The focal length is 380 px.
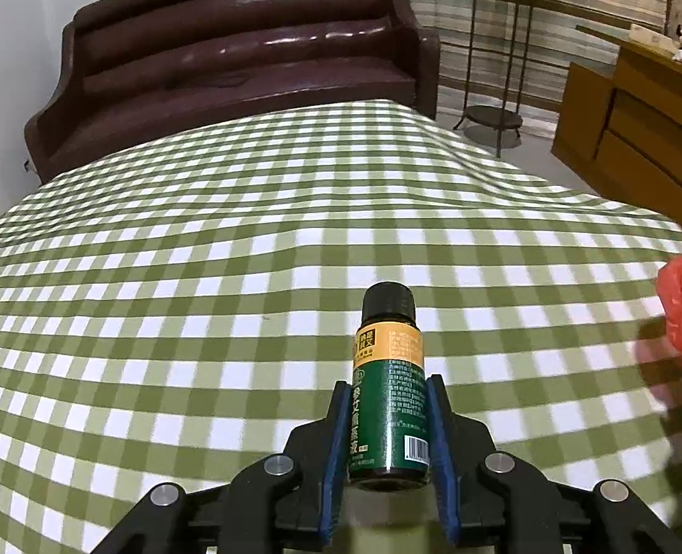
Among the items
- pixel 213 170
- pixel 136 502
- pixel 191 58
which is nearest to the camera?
pixel 136 502

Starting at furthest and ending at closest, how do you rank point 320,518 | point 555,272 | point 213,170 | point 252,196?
point 213,170 > point 252,196 > point 555,272 > point 320,518

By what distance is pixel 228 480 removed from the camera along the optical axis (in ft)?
0.42

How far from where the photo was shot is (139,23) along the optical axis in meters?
1.44

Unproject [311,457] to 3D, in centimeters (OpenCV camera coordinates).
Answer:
(-0.8, 4.1, 8.1)

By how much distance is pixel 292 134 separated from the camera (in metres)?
0.40

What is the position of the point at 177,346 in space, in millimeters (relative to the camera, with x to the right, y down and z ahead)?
(-84, 34, 179)

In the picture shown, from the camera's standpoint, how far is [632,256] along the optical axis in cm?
19.6

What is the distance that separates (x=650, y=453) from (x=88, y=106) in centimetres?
229.5

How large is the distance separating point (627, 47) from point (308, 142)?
4.291 ft

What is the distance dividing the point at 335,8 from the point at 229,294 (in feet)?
6.47

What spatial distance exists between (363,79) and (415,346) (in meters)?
1.55

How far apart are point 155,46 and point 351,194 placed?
6.395 ft

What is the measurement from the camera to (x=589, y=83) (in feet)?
3.84

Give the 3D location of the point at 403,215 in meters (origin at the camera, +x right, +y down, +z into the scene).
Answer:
(0.039, -0.039, 0.236)

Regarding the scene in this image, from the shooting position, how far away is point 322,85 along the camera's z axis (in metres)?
1.39

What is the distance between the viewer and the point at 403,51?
59.13 inches

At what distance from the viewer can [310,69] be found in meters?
1.55

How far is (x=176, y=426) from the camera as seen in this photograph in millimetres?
147

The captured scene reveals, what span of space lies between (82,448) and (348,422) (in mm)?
138

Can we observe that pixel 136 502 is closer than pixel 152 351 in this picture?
Yes

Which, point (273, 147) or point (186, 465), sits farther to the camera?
point (273, 147)

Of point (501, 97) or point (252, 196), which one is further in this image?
point (501, 97)
